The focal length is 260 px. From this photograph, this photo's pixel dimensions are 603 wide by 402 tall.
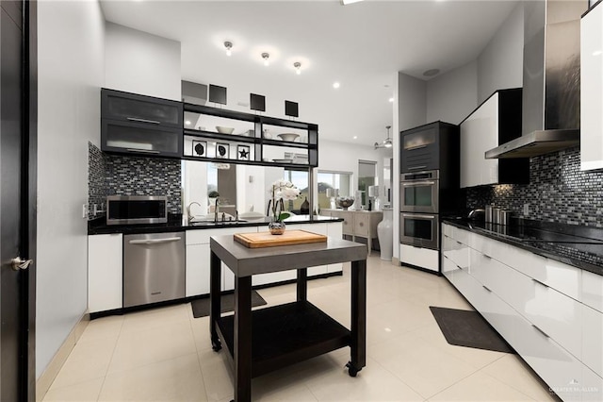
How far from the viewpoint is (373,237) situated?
5.70 meters

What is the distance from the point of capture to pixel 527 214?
111 inches

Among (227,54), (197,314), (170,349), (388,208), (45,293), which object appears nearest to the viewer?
(45,293)

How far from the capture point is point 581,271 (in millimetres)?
1299

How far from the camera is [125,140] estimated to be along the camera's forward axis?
2967 millimetres

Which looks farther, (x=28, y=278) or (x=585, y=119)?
(x=585, y=119)

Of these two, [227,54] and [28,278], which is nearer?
[28,278]

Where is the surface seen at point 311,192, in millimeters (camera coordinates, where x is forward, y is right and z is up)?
(4164, 158, 143)

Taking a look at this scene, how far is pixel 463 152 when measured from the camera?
146 inches

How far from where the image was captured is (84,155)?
7.47 ft

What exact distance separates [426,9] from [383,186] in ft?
22.3

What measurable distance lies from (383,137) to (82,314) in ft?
27.6

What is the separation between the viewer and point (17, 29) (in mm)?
1256

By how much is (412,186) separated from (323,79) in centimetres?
244

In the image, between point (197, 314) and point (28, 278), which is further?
point (197, 314)

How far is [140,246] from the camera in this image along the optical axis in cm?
265

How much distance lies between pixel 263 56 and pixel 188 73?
1406mm

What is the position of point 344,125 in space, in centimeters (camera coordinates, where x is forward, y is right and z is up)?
(743, 122, 214)

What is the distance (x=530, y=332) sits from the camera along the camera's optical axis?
1.70 metres

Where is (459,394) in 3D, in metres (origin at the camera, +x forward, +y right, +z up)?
(1.53, 0.93, -1.14)

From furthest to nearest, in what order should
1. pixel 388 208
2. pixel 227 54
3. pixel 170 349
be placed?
pixel 388 208 > pixel 227 54 > pixel 170 349

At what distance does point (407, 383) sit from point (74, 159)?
2.87m

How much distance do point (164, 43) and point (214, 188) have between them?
1.99m
